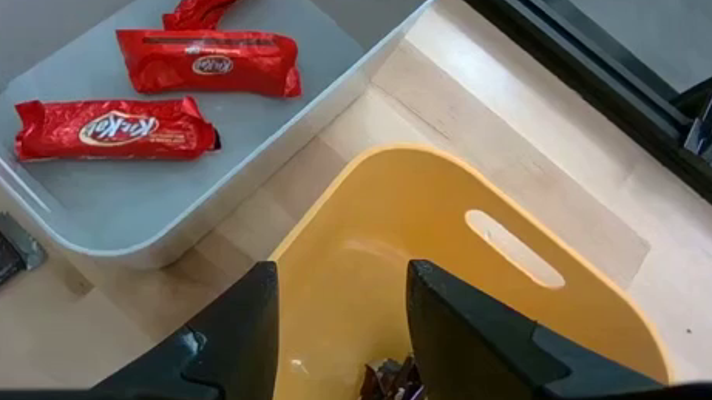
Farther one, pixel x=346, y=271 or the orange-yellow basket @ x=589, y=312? Pixel x=346, y=271
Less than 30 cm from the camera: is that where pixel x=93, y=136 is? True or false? True
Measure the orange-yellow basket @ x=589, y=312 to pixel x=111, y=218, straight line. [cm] Approximately 20.9 cm
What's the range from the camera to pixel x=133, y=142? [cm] Approximately 22.4 cm
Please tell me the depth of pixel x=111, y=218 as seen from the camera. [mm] Approximately 226 mm
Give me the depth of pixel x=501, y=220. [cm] Approximately 20.1 cm
